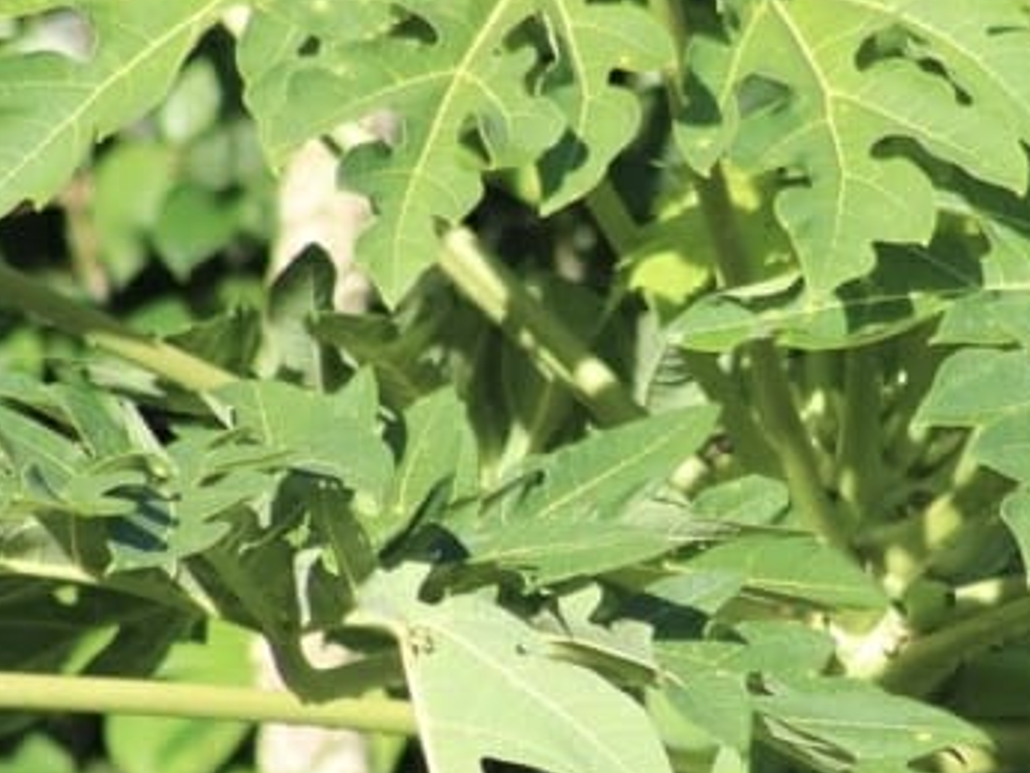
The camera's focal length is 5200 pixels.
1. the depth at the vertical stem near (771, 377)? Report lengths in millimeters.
2842 millimeters
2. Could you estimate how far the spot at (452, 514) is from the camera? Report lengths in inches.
101.8 inches
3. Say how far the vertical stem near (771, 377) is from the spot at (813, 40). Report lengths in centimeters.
29.2 centimeters
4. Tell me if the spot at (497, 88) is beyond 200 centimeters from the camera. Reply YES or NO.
YES
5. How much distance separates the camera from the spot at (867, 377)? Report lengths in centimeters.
286.9 centimeters
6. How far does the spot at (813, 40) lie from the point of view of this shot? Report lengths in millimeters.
2602 millimeters
